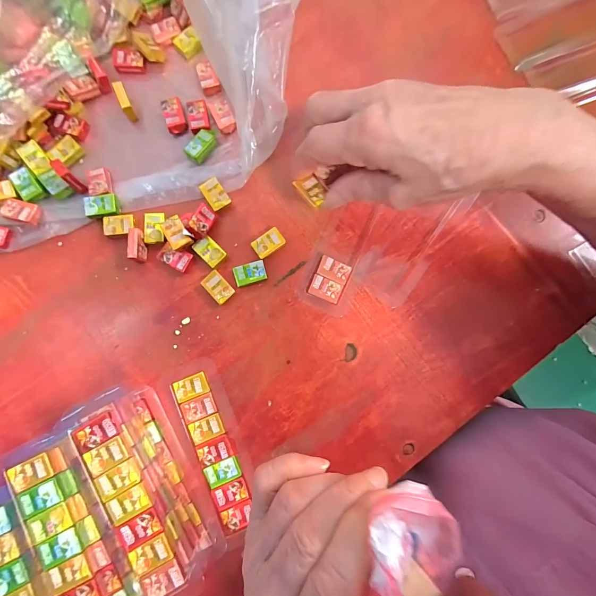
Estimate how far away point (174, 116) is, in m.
0.266
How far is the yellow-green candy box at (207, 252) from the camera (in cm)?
25.6
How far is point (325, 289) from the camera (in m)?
0.251
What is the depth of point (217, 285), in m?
0.251
